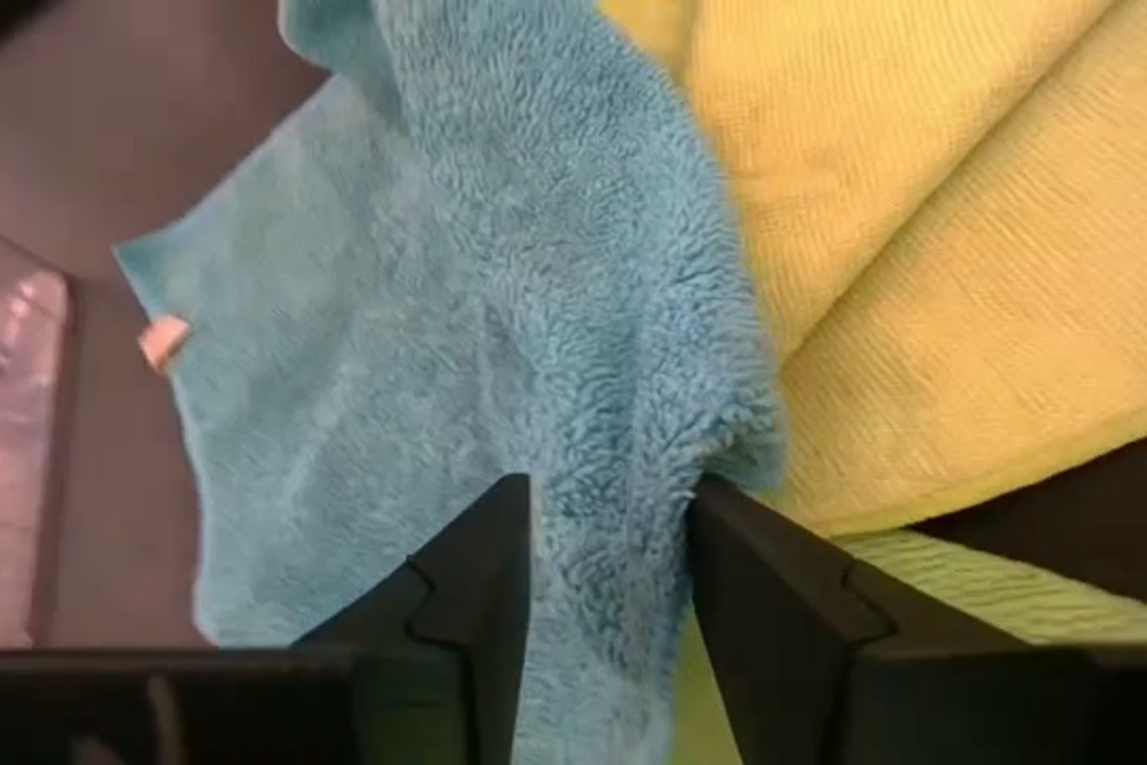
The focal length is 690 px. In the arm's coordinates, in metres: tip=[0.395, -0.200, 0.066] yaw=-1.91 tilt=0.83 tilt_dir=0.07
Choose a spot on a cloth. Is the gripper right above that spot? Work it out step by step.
Cloth: pixel (969, 145)
Spot straight below the gripper: (629, 521)
Offset right in the image ≈ 0.074 m
Offset up in the image ≈ 0.089 m
Image right, in the arm's axes = (cos(yaw), sin(yaw)) = (cos(-1.91), sin(-1.91)) = (-0.333, -0.943)
Image up, in the arm's axes = (-sin(yaw), cos(yaw)) = (0.943, -0.333)
Move = offset right · image right + offset up · image up = 0.074 · (-0.333, -0.943) + 0.089 · (0.943, -0.333) = (0.059, -0.099) m
New position = tip + move = (0.395, -0.200) + (0.059, -0.099) = (0.454, -0.299) m
Distance to move = √(0.059² + (-0.099)²) = 0.115 m
Lined up (within 0.02 m)? 0.115 ≥ 0.02, so no
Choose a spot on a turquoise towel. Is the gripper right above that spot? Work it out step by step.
Turquoise towel: pixel (453, 283)
Spot straight below the gripper: (629, 521)
Offset right in the image ≈ -0.072 m
Offset up in the image ≈ 0.095 m
Image right, in the arm's axes = (cos(yaw), sin(yaw)) = (cos(-1.91), sin(-1.91)) = (-0.333, -0.943)
Image up, in the arm's axes = (-sin(yaw), cos(yaw)) = (0.943, -0.333)
Move = offset right · image right + offset up · image up = -0.072 · (-0.333, -0.943) + 0.095 · (0.943, -0.333) = (0.114, 0.036) m
New position = tip + move = (0.395, -0.200) + (0.114, 0.036) = (0.509, -0.164) m
Distance to move = √(0.114² + 0.036²) = 0.120 m
Lined up (within 0.02 m)? 0.120 ≥ 0.02, so no
